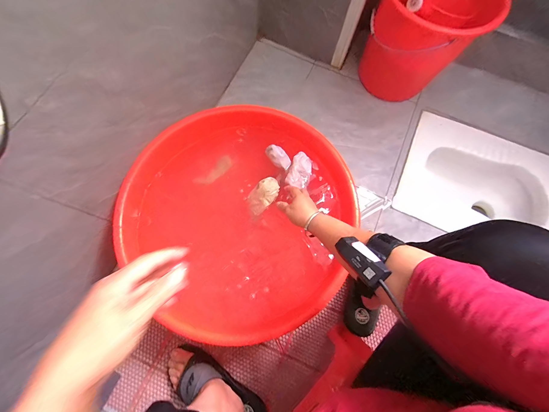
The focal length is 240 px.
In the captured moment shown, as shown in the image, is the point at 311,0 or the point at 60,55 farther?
the point at 311,0

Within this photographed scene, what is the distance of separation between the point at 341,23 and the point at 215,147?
0.568 metres

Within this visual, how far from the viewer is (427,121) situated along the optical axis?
32.81 inches

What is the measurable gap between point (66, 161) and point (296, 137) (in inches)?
19.04

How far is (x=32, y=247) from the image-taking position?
43.8 centimetres

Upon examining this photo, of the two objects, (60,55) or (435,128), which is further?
(435,128)

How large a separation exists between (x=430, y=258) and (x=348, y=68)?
0.828 meters

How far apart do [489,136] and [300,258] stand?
80.1 centimetres

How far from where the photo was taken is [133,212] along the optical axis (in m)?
0.552

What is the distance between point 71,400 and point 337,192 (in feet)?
1.813

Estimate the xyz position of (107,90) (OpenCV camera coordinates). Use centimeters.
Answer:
(-30.1, -20.7, 42.8)

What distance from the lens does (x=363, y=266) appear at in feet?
0.973

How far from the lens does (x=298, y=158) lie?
61.9 centimetres

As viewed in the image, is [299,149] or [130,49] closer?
[130,49]

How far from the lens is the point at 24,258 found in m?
0.436

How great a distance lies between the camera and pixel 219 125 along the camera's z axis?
2.110ft

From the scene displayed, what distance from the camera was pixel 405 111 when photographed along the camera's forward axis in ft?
2.768

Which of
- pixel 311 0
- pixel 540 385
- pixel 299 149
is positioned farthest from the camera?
pixel 311 0

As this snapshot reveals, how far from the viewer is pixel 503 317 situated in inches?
7.75

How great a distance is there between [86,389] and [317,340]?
1.826ft

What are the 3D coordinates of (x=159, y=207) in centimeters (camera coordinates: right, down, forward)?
(-29.2, 0.4, 60.2)

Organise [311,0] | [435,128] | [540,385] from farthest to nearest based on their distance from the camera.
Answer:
[435,128] → [311,0] → [540,385]

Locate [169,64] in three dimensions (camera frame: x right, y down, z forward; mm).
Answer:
(-251, -337, 567)
